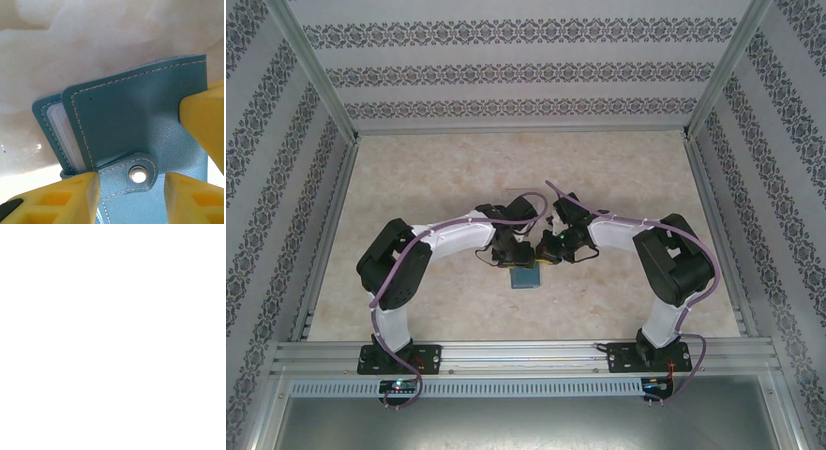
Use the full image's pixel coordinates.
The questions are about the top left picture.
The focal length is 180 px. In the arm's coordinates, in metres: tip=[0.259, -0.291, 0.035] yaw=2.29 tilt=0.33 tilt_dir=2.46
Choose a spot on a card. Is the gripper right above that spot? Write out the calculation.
Card: pixel (64, 133)
Where the gripper would land: (131, 180)
Gap right in the picture: about -0.029 m
Gap up in the picture: about 0.027 m
Picture right, in the arm's axes = (cos(yaw), sin(yaw)) = (cos(2.29), sin(2.29)) = (-0.659, 0.752)
Picture up, in the arm's axes = (-sin(yaw), cos(yaw)) = (-0.752, -0.659)
Move = gap right * picture right + gap up * picture up = -0.029 * (-0.659, 0.752) + 0.027 * (-0.752, -0.659) = (-0.001, -0.040) m
Target = tip + move = (0.259, -0.291) + (-0.001, -0.040) = (0.258, -0.331) m
Length of the move = sqrt((-0.001)^2 + (-0.040)^2) = 0.040 m
Lined up (within 0.02 m)? 0.040 >= 0.02, so no
